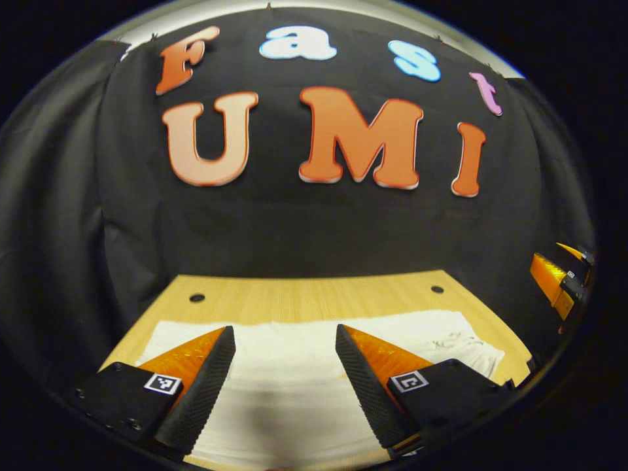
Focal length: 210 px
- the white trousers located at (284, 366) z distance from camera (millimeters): 325
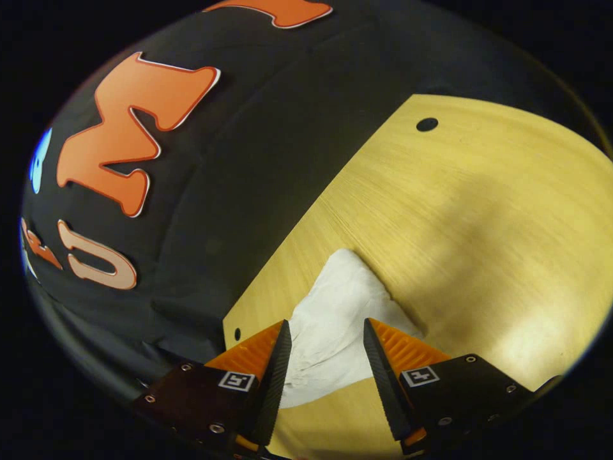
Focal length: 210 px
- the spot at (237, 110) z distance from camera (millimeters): 302
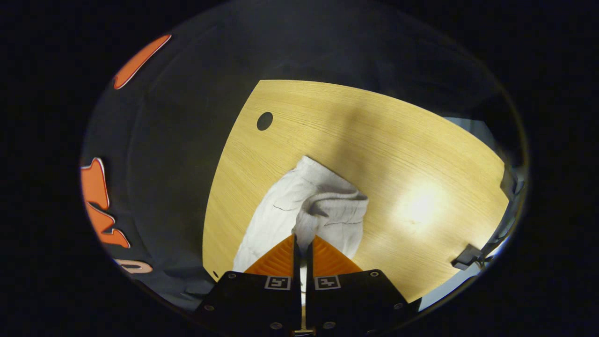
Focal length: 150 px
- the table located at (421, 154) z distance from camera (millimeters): 174
